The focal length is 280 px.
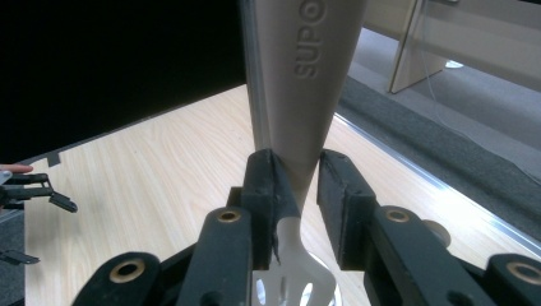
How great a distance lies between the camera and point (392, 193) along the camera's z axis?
462 mm

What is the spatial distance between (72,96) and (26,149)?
0.174 meters

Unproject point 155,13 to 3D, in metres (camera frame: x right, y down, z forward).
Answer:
(-0.268, -0.325, 0.642)

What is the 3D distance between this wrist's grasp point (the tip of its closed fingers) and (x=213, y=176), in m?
0.406

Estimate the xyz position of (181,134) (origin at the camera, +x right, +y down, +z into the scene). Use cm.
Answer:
(-18.8, -3.9, 59.3)

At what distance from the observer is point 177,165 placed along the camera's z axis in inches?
20.80

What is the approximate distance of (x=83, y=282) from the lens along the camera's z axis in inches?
14.91

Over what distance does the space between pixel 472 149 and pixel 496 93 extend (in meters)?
0.648

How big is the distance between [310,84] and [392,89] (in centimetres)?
194.8

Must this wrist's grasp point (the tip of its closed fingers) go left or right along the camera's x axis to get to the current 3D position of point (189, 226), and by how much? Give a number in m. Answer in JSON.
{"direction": "left", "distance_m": 0.134}

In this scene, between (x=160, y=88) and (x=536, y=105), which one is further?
(x=536, y=105)

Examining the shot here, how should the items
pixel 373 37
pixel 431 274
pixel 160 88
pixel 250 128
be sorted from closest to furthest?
pixel 431 274
pixel 250 128
pixel 160 88
pixel 373 37

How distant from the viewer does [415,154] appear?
1.447 metres

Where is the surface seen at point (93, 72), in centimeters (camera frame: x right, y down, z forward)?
(-41.3, -18.9, 64.5)

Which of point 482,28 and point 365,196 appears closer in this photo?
point 365,196

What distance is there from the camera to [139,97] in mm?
731

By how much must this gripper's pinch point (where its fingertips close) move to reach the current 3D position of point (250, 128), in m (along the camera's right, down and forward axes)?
(-0.050, -0.060, 0.486)

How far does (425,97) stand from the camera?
5.885ft

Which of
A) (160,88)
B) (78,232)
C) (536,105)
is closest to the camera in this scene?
(78,232)

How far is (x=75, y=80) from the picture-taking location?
2.087 feet

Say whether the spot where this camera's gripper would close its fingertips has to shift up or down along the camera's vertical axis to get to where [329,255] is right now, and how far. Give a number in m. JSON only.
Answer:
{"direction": "down", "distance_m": 0.138}

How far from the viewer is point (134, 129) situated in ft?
2.020

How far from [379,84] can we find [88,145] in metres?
1.820

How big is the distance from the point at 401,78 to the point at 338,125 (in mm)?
1431

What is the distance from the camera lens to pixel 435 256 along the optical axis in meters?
0.056

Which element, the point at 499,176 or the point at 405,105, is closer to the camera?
the point at 499,176

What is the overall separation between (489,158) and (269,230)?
1.723 m
